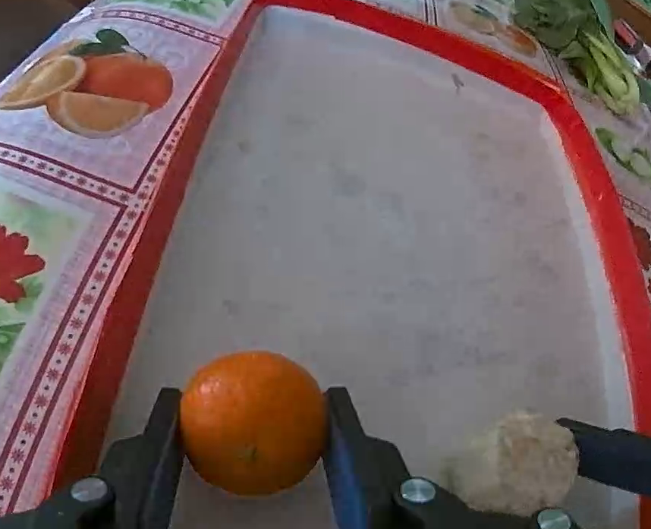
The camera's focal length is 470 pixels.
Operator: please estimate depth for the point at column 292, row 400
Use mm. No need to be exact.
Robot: 102
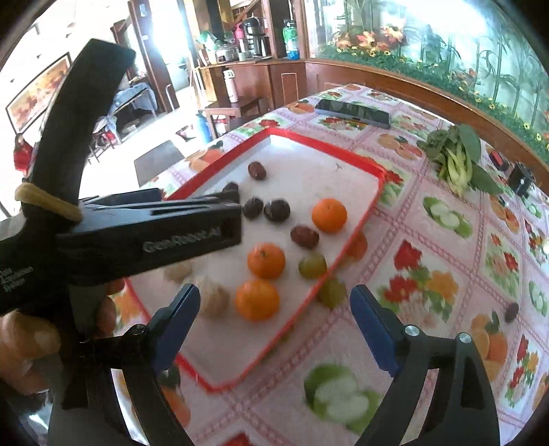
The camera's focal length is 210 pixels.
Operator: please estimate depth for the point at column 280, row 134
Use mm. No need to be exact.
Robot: 310
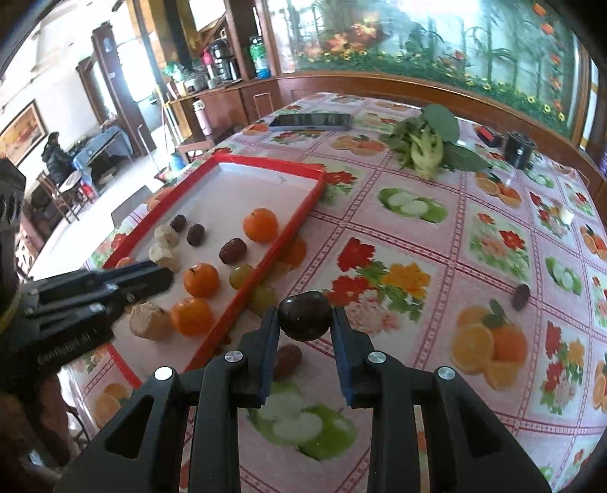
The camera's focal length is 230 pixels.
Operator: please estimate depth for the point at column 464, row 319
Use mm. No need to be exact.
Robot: 158
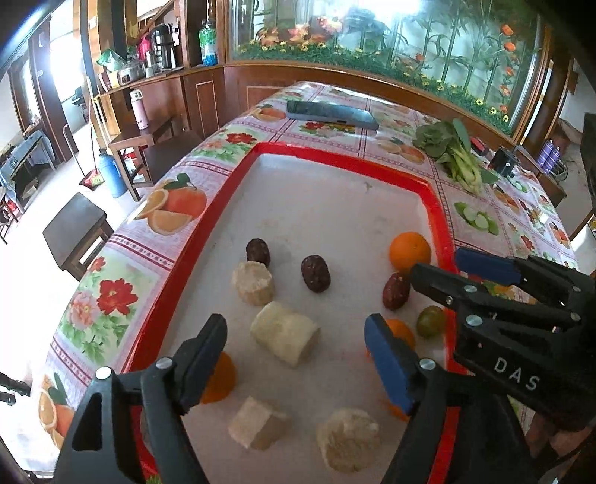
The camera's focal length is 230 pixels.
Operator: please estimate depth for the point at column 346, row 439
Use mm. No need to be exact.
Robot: 86
